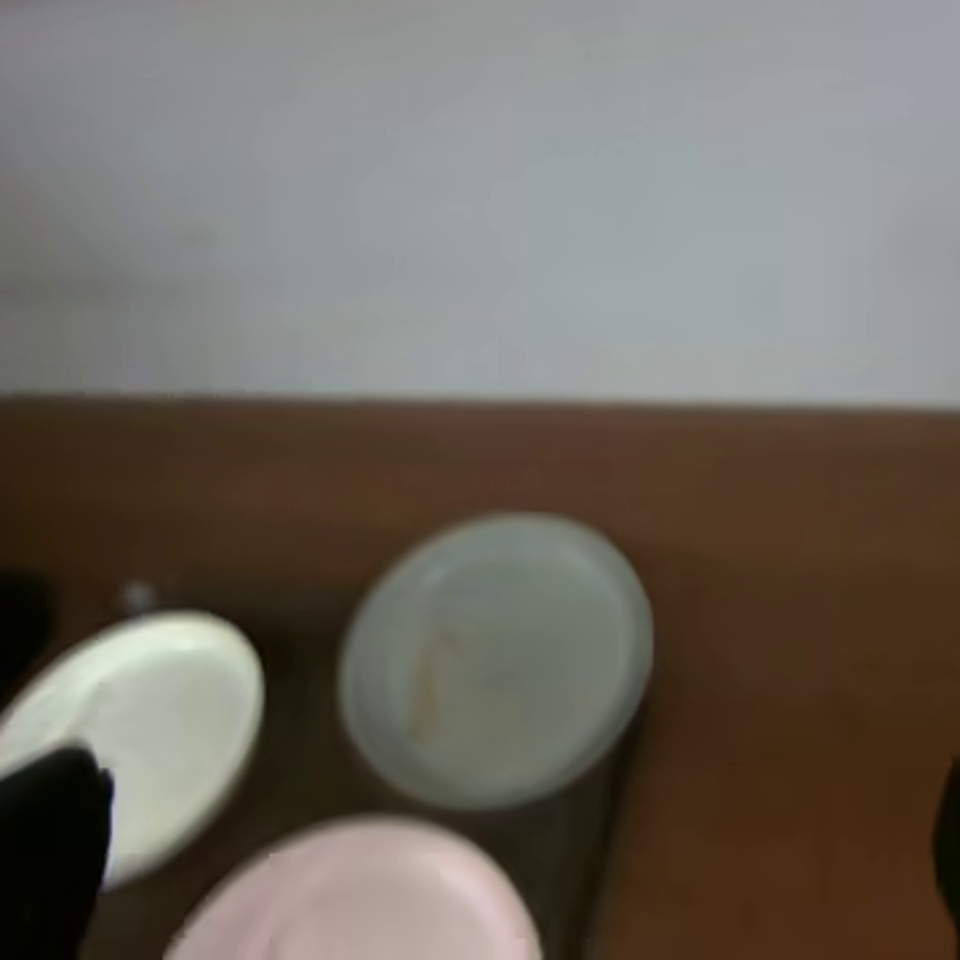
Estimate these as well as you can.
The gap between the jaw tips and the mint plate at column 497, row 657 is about 17.5 in.
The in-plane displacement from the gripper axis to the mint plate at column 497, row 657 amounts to 0.6 in left and 9.8 in down.
